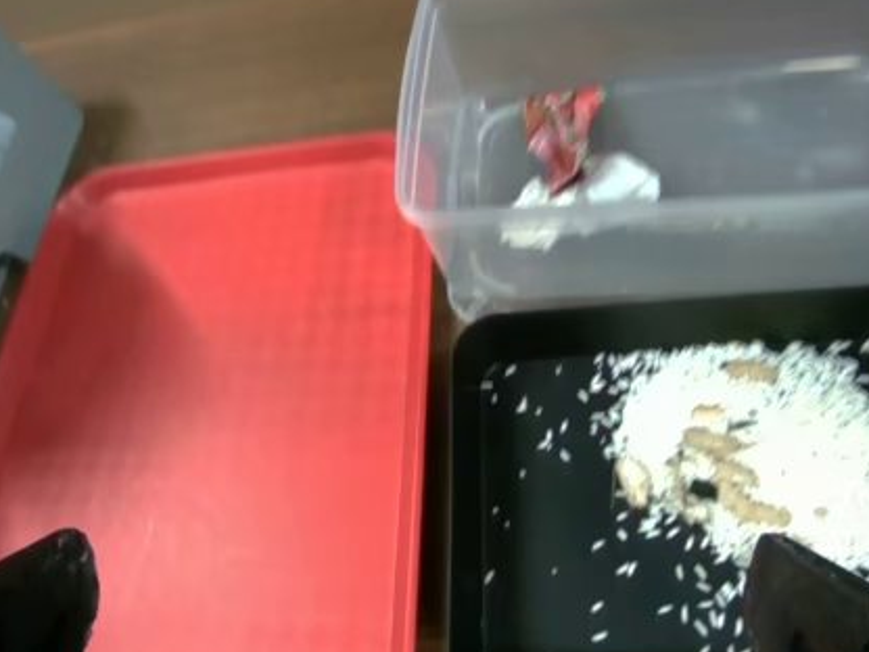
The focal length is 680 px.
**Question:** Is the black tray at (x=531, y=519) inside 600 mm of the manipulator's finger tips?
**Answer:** Yes.

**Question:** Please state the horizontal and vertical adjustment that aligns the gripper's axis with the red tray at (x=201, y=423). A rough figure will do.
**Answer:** 133 mm left, 157 mm down.

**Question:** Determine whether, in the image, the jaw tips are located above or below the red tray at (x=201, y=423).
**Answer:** Below.

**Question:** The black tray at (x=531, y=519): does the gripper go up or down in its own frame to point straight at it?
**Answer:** Down.

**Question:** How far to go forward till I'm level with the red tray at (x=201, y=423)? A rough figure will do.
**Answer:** 271 mm.

